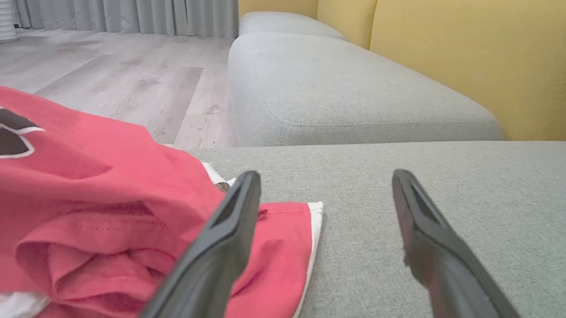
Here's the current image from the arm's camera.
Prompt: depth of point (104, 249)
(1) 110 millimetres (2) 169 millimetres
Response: 2

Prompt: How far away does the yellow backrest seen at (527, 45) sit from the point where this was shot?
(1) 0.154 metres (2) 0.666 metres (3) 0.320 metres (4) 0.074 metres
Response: 2

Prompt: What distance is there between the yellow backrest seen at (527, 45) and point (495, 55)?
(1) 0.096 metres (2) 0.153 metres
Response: 1

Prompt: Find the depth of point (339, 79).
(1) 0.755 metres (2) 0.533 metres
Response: 1

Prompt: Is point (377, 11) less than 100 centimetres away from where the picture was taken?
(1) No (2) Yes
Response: 1

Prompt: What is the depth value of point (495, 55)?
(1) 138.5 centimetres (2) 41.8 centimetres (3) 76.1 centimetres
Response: 3

